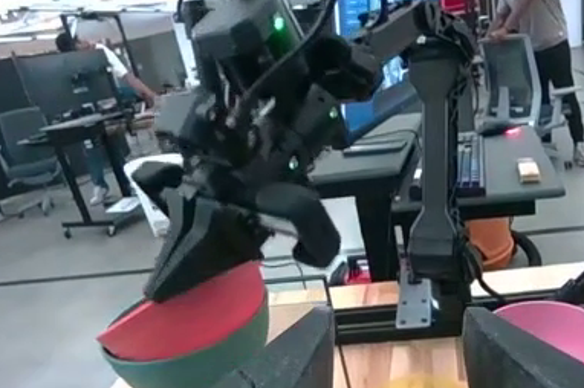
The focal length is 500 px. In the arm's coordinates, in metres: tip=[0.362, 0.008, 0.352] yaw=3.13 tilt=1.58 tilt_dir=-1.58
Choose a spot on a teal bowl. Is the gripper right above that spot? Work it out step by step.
Teal bowl: at (190, 365)
Spot straight below the gripper: below the picture
Error right in the picture ≈ -0.166 m
Error up in the picture ≈ 0.235 m
Picture right, in the arm's axes = (cos(yaw), sin(yaw)) = (cos(3.13), sin(3.13)) = (-1.000, 0.012)
Picture up, in the arm's axes = (-sin(yaw), cos(yaw)) = (-0.012, -1.000)
Move = error right * picture right + error up * picture up = -0.166 * (-1.000, 0.012) + 0.235 * (-0.012, -1.000) = (0.163, -0.237) m
Goal = tip + move = (0.362, 0.008) + (0.163, -0.237) = (0.525, -0.229) m
Length of the move = sqrt(0.163^2 + (-0.237)^2) = 0.288 m
Lined up (within 0.02 m)? 0.288 >= 0.02, so no
